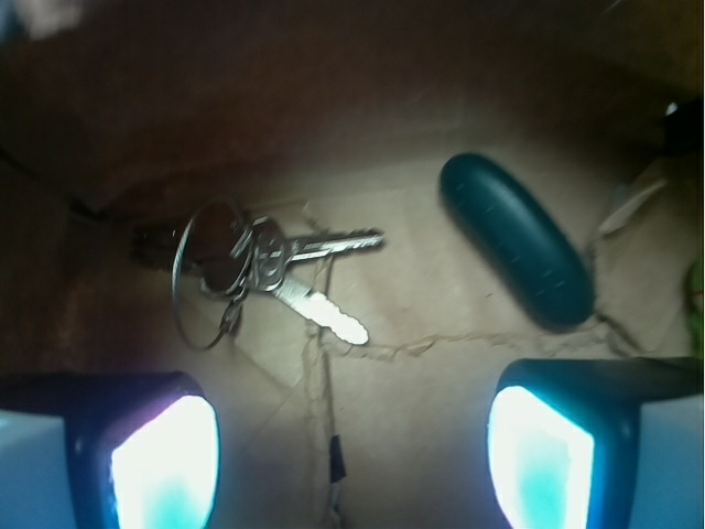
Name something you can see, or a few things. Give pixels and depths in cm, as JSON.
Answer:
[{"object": "silver keys", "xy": [274, 266], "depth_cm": 14.1}]

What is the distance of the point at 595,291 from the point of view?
0.121 m

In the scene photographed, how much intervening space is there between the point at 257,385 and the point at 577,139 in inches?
6.18

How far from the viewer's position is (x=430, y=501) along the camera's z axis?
0.117 metres

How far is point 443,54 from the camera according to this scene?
0.388 ft

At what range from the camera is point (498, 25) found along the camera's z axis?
0.106 metres

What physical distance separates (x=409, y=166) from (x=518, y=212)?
48 mm

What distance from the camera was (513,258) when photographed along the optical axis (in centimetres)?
12.4

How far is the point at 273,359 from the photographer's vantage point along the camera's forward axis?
5.24 inches

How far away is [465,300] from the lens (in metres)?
0.135

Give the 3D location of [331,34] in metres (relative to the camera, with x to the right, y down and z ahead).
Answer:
(-0.001, -0.074, 0.111)

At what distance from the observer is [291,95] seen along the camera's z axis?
12.9 centimetres

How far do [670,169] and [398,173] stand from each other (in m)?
0.107

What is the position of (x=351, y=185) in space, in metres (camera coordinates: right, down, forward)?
(0.007, -0.035, 0.151)

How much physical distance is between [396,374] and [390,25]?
11.4cm
